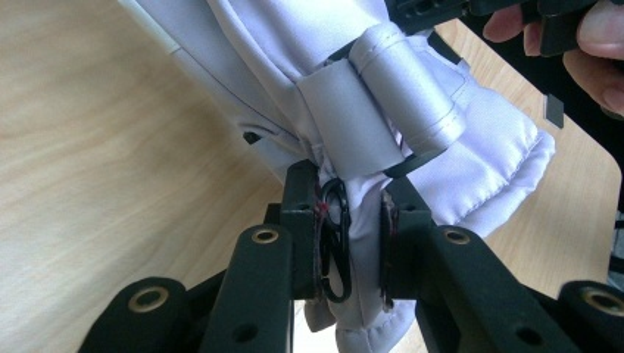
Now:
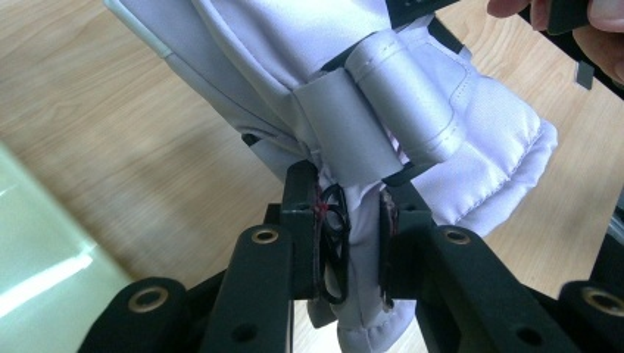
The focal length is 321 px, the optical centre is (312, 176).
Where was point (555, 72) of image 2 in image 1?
[524, 105]
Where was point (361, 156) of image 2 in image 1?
moved
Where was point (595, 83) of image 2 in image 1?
[566, 120]
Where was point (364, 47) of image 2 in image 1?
moved
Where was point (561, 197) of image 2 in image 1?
[541, 274]
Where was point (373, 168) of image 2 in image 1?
moved
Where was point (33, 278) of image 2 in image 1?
out of view
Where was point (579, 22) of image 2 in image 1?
moved
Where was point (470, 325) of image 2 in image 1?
on the gripper
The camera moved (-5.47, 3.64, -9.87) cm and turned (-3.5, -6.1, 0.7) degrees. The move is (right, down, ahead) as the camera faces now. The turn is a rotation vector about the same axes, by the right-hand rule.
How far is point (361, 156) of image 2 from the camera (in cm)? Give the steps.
In image 1: it moved, so can't triangulate
Depth ≈ 7.7 cm
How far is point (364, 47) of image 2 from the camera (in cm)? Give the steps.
In image 1: it moved, so can't triangulate
Depth ≈ 6.9 cm
